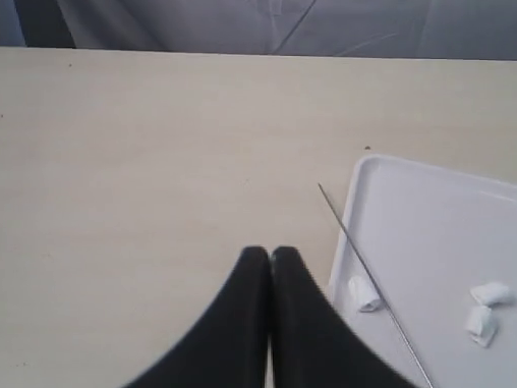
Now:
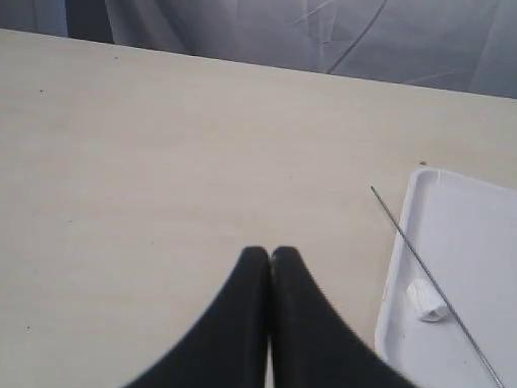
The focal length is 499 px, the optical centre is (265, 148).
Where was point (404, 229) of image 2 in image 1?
[347, 224]
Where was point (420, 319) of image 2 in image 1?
[359, 310]
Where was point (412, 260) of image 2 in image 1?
[352, 255]
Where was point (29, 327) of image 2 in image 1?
[25, 365]
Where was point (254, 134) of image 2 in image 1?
[210, 138]
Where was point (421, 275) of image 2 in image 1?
[360, 270]
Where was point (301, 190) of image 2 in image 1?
[256, 194]
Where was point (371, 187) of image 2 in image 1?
[318, 184]
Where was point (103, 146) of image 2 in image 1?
[69, 172]
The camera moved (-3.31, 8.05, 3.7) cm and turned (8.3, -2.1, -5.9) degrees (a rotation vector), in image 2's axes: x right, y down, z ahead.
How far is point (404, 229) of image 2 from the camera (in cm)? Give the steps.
In image 1: (347, 224)
Lens distortion: small
Corrected for the turn = (347, 224) rotated by (-8.3, 2.1, 5.9) degrees = (357, 310)
Shift in y = 310 − 229 = 81 px
Pixels from centre = 310 − 148 = 162 px
Depth = (focal length × move down − pixels from centre × move ahead) / shift = (499 × 8.05 − 162 × 3.7) / 81 = (4016.95 − 599.4) / 81 = 3417.55 / 81 = 42.2 cm
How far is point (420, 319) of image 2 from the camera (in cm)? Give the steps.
In image 1: (359, 310)
Lens distortion: small
Corrected for the turn = (359, 310) rotated by (-8.3, 2.1, 5.9) degrees = (362, 407)
Shift in y = 407 − 319 = 88 px
Pixels from centre = 407 − 148 = 259 px
Depth = (focal length × move down − pixels from centre × move ahead) / shift = (499 × 8.05 − 259 × 3.7) / 88 = (4016.95 − 958.3) / 88 = 3058.65 / 88 = 34.8 cm
